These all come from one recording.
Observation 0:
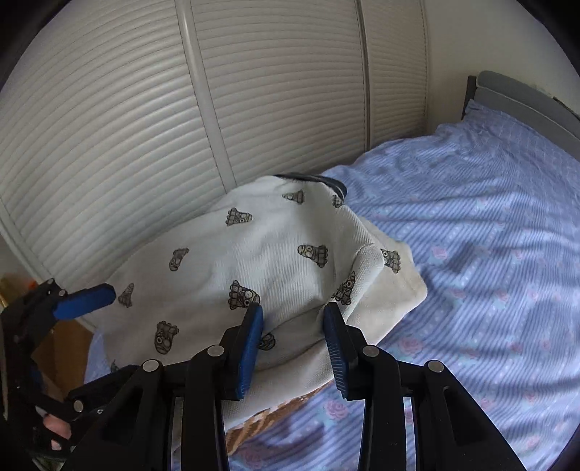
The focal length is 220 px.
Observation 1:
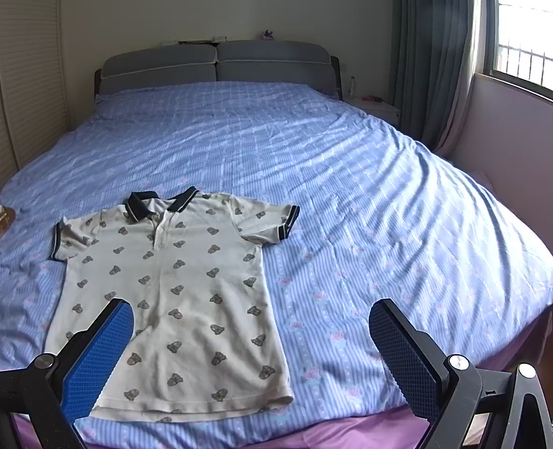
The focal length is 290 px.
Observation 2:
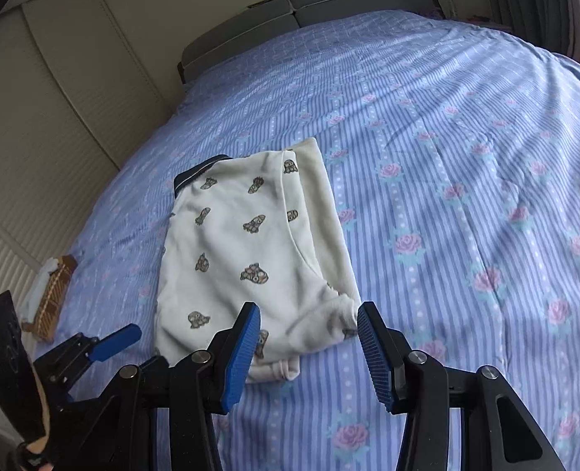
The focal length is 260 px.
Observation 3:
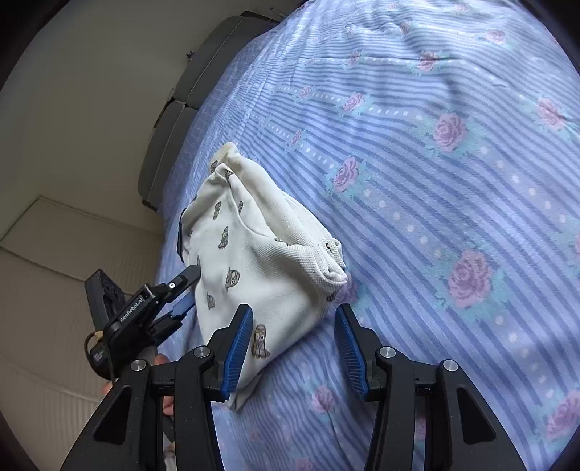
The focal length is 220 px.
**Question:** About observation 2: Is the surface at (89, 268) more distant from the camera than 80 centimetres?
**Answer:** No

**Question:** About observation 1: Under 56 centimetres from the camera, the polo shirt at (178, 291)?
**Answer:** Yes

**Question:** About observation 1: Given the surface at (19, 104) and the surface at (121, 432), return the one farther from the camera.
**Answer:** The surface at (19, 104), I'd say.

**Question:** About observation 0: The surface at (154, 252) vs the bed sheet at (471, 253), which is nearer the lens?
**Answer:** The surface at (154, 252) is nearer the lens.

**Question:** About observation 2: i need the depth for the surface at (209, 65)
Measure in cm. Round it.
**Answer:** 143 centimetres, roughly.

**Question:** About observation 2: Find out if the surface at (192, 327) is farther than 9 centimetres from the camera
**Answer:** Yes

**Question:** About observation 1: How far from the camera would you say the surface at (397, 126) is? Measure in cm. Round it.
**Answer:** Its depth is about 227 centimetres.

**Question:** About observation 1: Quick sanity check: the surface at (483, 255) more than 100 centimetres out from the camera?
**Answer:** No

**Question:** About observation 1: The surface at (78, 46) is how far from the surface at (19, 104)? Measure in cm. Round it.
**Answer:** Roughly 84 centimetres in a straight line.

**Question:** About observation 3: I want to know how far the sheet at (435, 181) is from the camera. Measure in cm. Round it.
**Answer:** Somewhere near 8 centimetres.

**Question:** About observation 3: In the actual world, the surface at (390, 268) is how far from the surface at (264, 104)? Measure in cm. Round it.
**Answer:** Around 28 centimetres.

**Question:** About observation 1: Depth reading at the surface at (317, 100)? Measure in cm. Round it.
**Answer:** Roughly 161 centimetres.

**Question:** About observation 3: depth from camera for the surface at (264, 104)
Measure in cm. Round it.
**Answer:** 27 centimetres, roughly.

